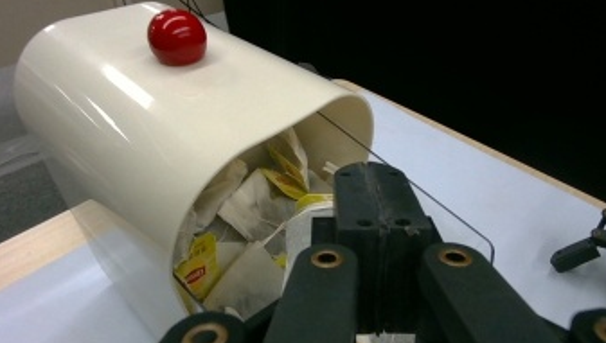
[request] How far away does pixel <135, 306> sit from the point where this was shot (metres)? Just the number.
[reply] 0.291
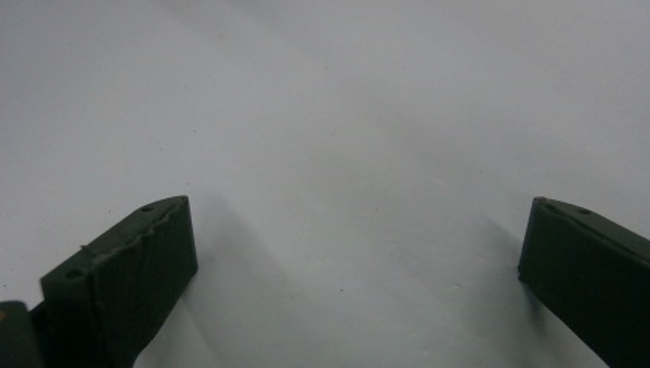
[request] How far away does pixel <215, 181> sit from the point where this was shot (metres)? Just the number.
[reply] 0.117
